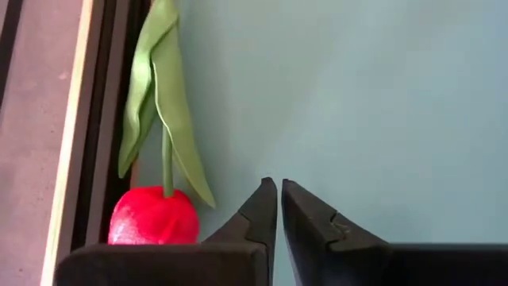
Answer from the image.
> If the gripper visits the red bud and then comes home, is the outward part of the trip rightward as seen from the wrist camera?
No
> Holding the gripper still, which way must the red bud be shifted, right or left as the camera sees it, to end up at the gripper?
Right
